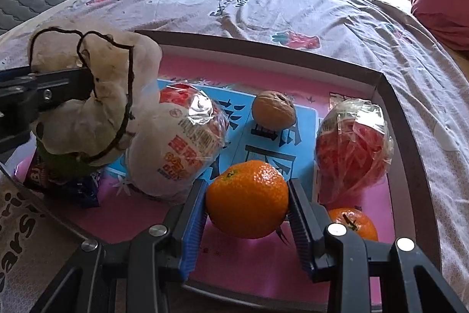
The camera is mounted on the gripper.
Q: Before I do anything, I need to know how wide the walnut at pixel column 274, row 111 is. Use centimeters. No need to be exact.
A: 3 centimetres.
Q: Can you tell how far the tray at pixel column 404, row 125 is from the camera in centimeters? No need to be exact.
A: 16 centimetres.
Q: hey which is further back, the walnut at pixel column 274, row 111 or the tangerine at pixel column 247, row 204
A: The walnut.
